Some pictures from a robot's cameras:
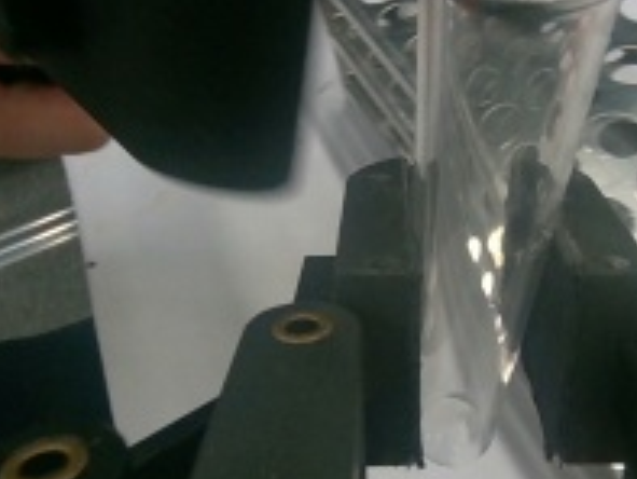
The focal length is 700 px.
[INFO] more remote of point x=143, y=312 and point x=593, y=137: Point x=143, y=312
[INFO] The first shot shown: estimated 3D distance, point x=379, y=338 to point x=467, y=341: 17 millimeters
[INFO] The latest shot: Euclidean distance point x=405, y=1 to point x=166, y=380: 163 millimeters
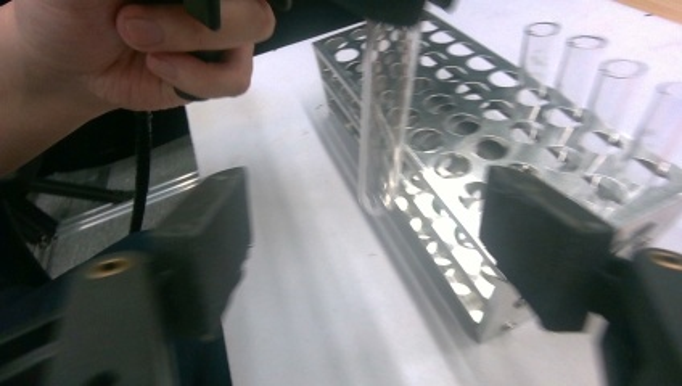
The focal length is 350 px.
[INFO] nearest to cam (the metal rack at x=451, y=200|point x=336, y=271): The metal rack at x=451, y=200
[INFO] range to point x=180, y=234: 70 millimeters
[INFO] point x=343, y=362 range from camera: 193 millimeters
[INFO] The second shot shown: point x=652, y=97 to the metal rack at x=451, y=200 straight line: 256 millimeters
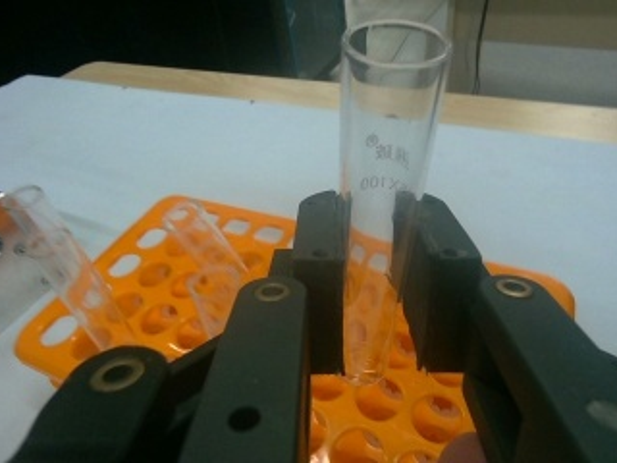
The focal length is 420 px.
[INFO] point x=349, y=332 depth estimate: 100 millimeters
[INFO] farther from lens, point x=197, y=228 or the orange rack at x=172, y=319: Point x=197, y=228
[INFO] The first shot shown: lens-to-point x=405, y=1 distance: 255 millimeters
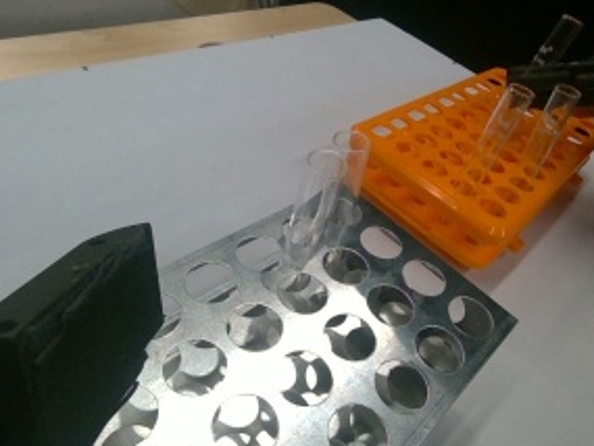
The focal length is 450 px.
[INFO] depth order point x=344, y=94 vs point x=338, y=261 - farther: Point x=344, y=94
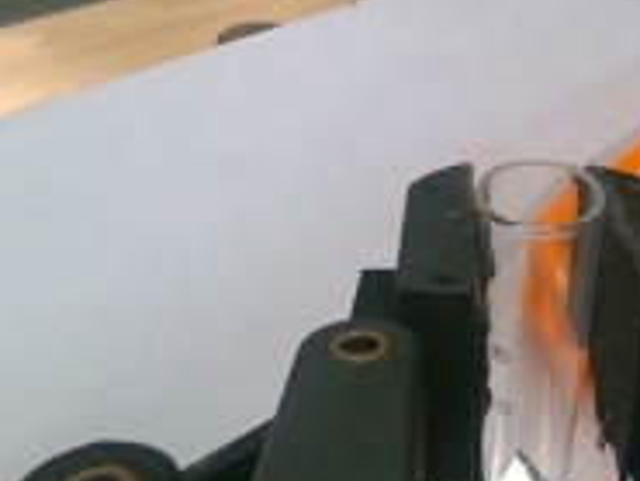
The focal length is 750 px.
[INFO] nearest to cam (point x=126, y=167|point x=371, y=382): Point x=371, y=382
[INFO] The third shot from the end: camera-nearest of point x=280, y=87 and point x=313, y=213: Point x=313, y=213
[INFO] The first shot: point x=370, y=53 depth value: 260 millimeters
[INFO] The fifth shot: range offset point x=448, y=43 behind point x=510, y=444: 306 millimeters
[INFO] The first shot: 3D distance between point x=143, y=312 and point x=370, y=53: 133 millimeters
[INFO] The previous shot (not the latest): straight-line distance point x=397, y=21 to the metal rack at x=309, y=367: 1339 millimeters
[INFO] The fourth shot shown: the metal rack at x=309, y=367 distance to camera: 144 millimeters
